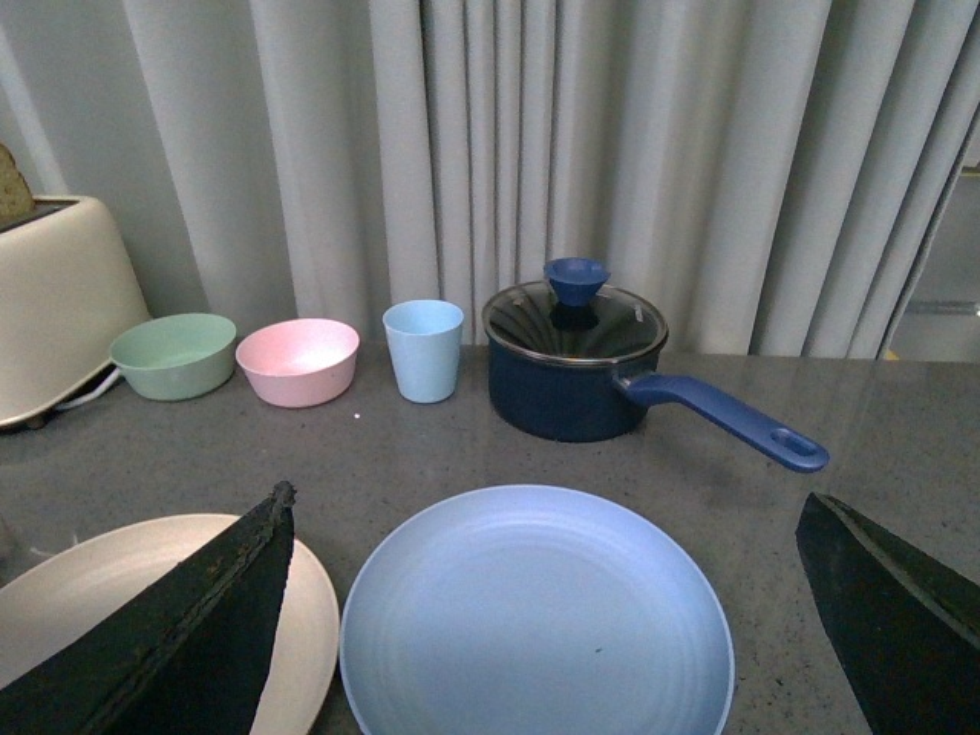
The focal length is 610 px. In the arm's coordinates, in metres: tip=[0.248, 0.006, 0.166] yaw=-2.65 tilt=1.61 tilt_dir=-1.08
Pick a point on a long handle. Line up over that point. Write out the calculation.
Long handle: at (798, 452)
Going straight down, the gripper lands: below the image
Error right in the image ~ 0.177 m
Error up in the image ~ 0.229 m
Image right, in the arm's axes = (cos(yaw), sin(yaw)) = (cos(-2.65), sin(-2.65)) = (-0.882, -0.472)
Image up, in the arm's axes = (-sin(yaw), cos(yaw)) = (0.472, -0.882)
Move = error right * image right + error up * image up = 0.177 * (-0.882, -0.472) + 0.229 * (0.472, -0.882) = (-0.048, -0.286) m
Target = tip + move = (0.248, 0.006) + (-0.048, -0.286) = (0.200, -0.280) m
Length of the move = sqrt((-0.048)**2 + (-0.286)**2) = 0.290 m
Lined up before the move (within 0.02 m)? 0.290 >= 0.02, so no
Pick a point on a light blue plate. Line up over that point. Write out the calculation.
Light blue plate: at (522, 608)
Going straight down, the gripper lands: below the image
Error right in the image ~ 0.006 m
Error up in the image ~ 0.194 m
Image right, in the arm's axes = (cos(yaw), sin(yaw)) = (cos(-2.65), sin(-2.65)) = (-0.882, -0.472)
Image up, in the arm's axes = (-sin(yaw), cos(yaw)) = (0.472, -0.882)
Move = error right * image right + error up * image up = 0.006 * (-0.882, -0.472) + 0.194 * (0.472, -0.882) = (0.086, -0.174) m
Target = tip + move = (0.248, 0.006) + (0.086, -0.174) = (0.334, -0.168) m
Length of the move = sqrt(0.086**2 + (-0.174)**2) = 0.194 m
Lined up before the move (within 0.02 m)? 0.194 >= 0.02, so no
